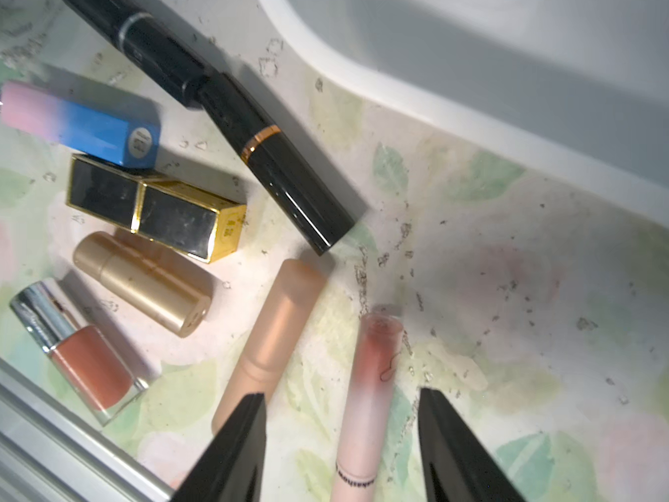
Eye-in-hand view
Horizontal alignment with the pink gloss tube requires moving which way, left or right?
right

The pink gloss tube: still ahead of the fingertips after they advance 7 cm in the direction they face? (Y/N)
N.

